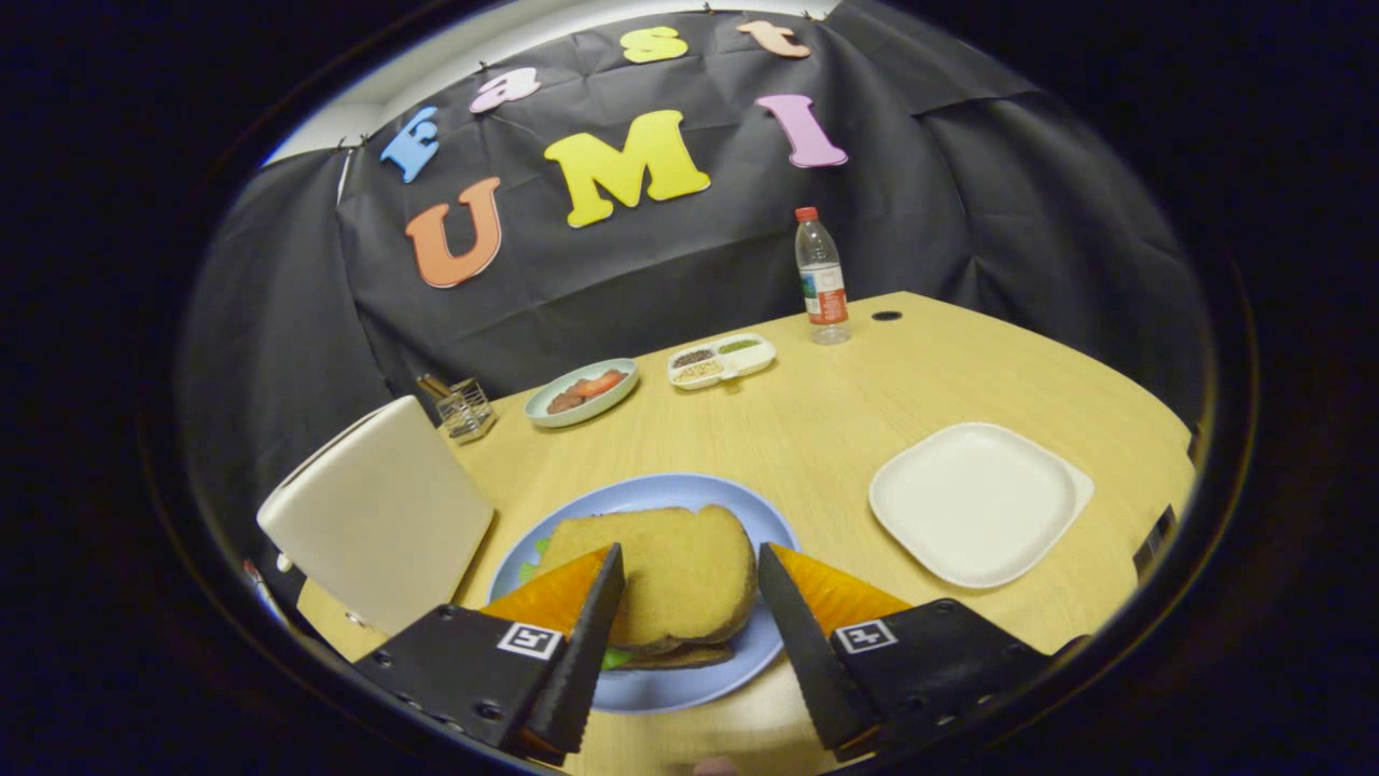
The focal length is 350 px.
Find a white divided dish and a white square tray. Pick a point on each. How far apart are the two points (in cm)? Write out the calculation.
White divided dish: at (722, 359), depth ≈ 53.0 cm
White square tray: at (975, 501), depth ≈ 15.4 cm
Difference in the image plane ≈ 19.5 cm
Depth difference = 53.0 - 15.4 = 37.6 cm
Total distance = √(difference in the image plane² + depth difference²) = √(19.5² + 37.6²) = 42.4 cm
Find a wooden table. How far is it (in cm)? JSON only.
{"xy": [819, 420], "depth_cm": 31.6}
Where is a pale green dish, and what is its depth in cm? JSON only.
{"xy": [582, 391], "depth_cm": 55.9}
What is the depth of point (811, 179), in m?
0.684
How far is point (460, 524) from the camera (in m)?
0.228
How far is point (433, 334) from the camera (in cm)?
73.4
